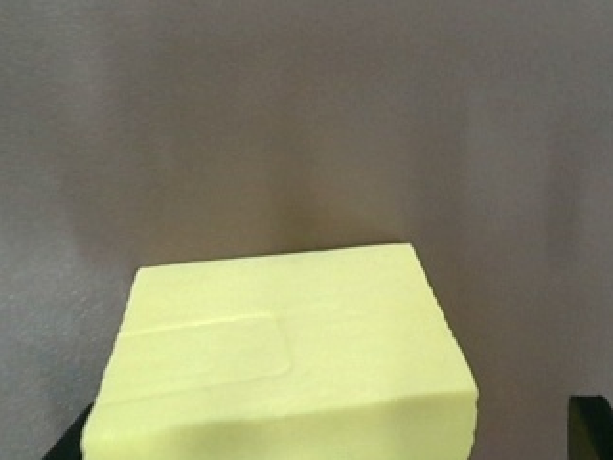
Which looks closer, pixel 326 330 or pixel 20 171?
pixel 326 330

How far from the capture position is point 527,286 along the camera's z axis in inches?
7.06

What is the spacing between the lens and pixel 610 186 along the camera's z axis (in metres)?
0.171

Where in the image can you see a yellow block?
[284,443]

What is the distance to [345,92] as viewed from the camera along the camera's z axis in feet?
0.514

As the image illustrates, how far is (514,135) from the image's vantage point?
164mm

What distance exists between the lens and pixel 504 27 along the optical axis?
6.06 inches

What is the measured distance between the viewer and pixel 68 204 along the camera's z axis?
16.2 centimetres

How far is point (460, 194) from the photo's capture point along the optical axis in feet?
0.551

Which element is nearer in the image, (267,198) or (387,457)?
(387,457)

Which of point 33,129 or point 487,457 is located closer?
point 33,129

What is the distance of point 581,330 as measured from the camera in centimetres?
18.6

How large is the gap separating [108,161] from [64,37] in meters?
0.027

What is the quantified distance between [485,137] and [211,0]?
0.066 meters

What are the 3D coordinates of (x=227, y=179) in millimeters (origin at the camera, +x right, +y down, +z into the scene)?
(-17, -11, 162)

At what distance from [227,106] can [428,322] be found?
0.201 feet

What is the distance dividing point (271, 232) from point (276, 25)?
4.6 cm

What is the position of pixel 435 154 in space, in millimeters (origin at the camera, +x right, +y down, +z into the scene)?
(29, -17, 164)
